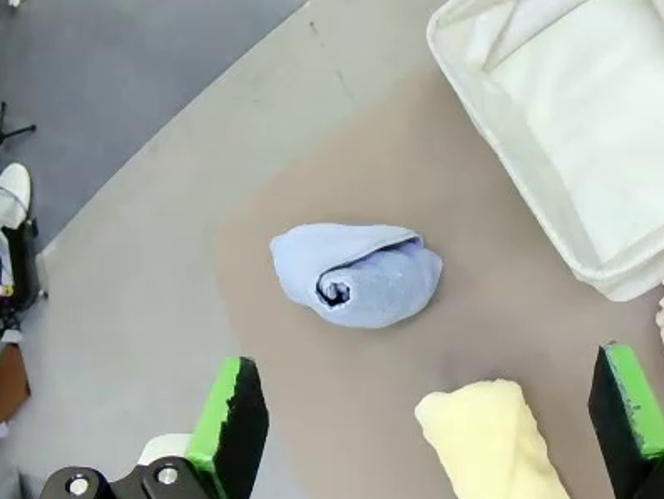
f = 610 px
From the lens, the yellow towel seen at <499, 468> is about 471 mm away.
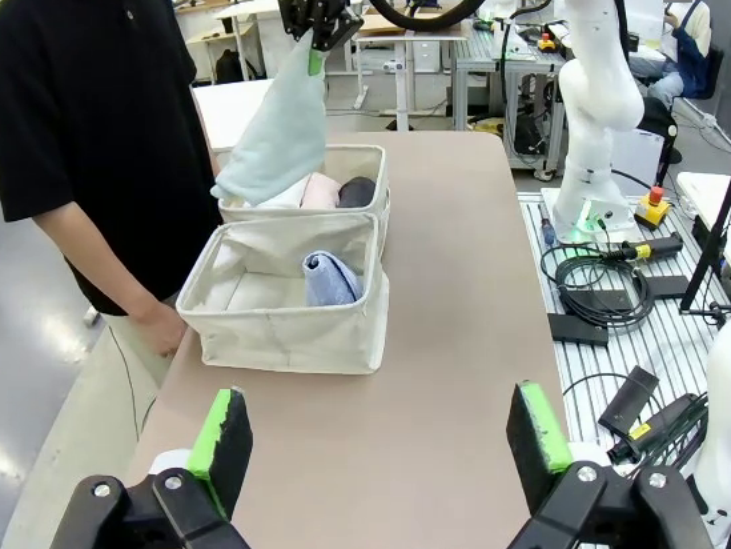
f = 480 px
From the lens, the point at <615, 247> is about 1047 mm away.
